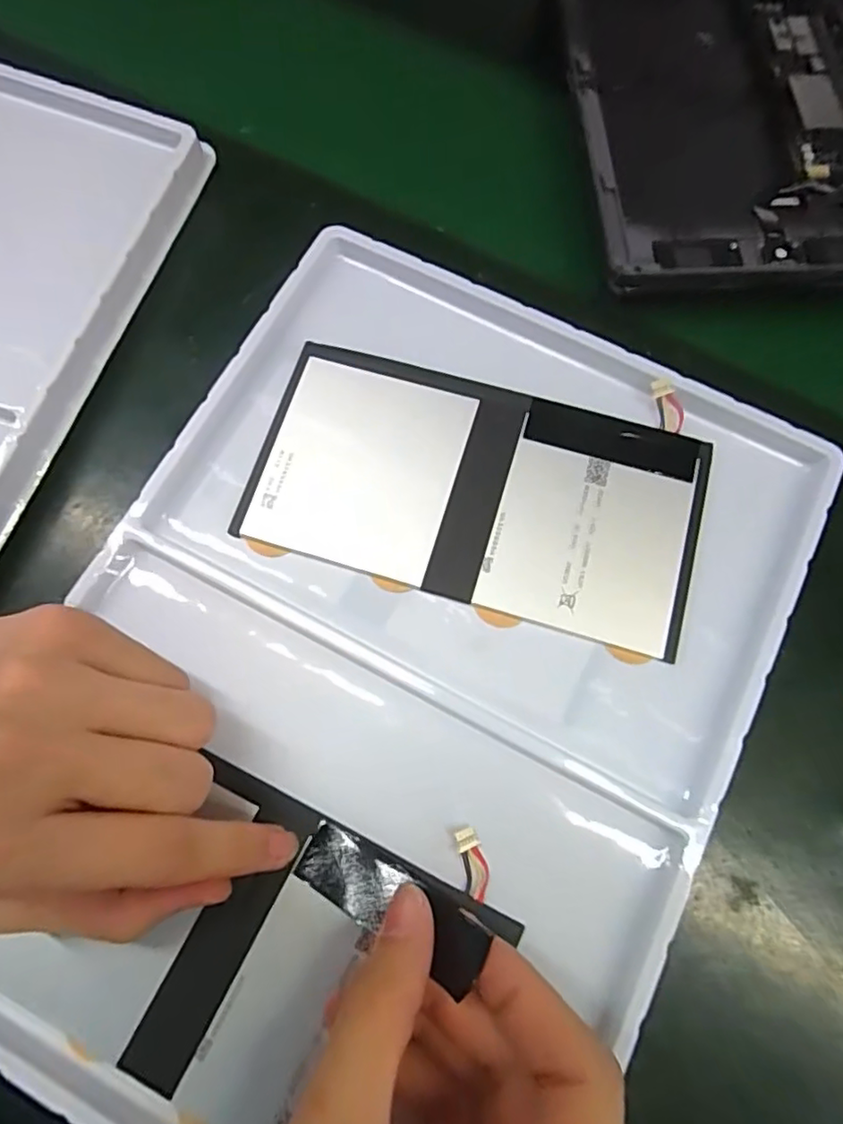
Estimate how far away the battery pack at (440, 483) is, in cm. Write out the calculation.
Edges: (266, 434), (692, 562)
Real size ≈ 17.7 cm
Size in the image = sqrt((692 - 266)^2 + (562 - 434)^2) = 445 px
Focal length ≈ 610 px
Depth = focal length * real size / size in the image = 610 * 17.7 / 445 = 24.3 cm
